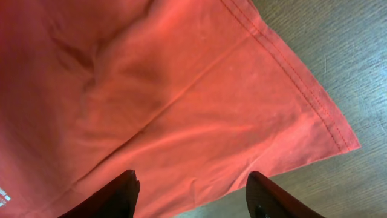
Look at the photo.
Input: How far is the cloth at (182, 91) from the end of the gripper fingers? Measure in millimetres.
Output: 105
